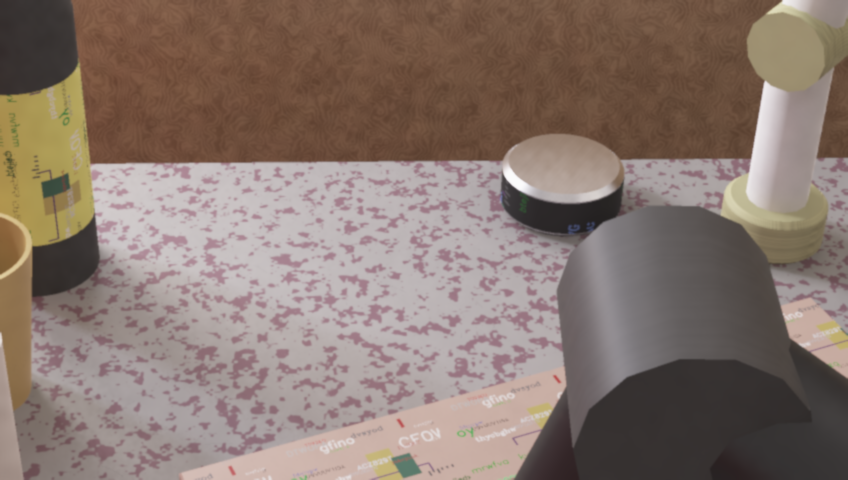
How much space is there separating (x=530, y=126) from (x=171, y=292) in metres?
0.429

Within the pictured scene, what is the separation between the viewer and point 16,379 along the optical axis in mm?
962

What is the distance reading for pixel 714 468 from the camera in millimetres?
394

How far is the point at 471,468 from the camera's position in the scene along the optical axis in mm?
682

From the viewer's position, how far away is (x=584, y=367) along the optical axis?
39.6 centimetres

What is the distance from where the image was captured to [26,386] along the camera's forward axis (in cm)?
97.8

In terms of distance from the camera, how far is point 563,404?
425 mm

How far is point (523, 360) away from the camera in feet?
3.365

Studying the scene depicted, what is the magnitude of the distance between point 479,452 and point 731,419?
31.2cm

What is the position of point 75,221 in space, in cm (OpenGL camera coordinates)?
(-22.1, 1.2, -104.9)

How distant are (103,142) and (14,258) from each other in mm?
427

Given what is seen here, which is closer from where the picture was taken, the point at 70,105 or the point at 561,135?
the point at 70,105

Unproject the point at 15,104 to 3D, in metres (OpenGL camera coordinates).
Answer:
(-0.243, 0.080, -0.982)

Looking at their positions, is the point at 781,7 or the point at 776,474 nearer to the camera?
the point at 776,474

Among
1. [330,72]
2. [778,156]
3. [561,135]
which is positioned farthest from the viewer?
[330,72]

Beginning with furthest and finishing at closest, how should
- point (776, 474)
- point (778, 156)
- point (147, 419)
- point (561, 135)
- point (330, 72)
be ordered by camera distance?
point (330, 72), point (561, 135), point (778, 156), point (147, 419), point (776, 474)

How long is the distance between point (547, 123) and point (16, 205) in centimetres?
51.9

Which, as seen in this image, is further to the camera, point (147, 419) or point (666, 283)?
point (147, 419)

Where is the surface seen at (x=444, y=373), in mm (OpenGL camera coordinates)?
(13, -82, -1013)

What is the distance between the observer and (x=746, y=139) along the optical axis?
1.413 meters

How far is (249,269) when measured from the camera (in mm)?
1095

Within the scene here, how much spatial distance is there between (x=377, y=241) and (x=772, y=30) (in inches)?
11.69

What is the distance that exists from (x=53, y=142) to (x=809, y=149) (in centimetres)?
48.2
